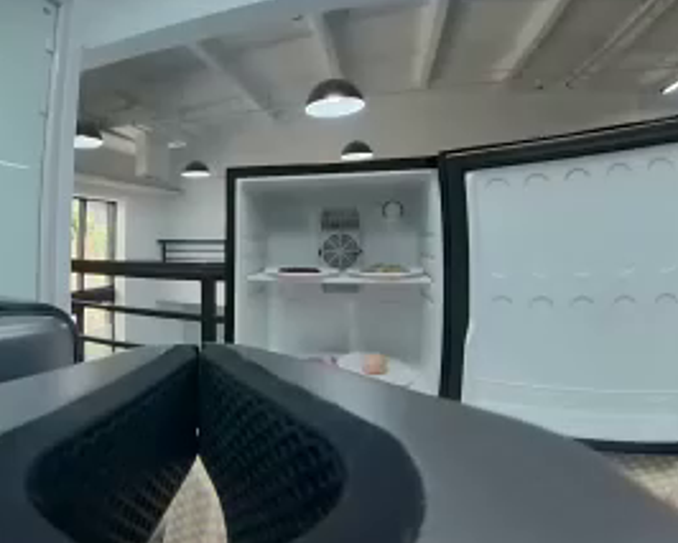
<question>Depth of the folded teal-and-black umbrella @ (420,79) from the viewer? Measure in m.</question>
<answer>No folded teal-and-black umbrella visible</answer>
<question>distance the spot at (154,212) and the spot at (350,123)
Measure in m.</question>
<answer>3.00</answer>
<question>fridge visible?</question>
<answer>Yes</answer>
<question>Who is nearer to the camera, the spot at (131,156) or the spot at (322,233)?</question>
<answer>spot at (322,233)</answer>
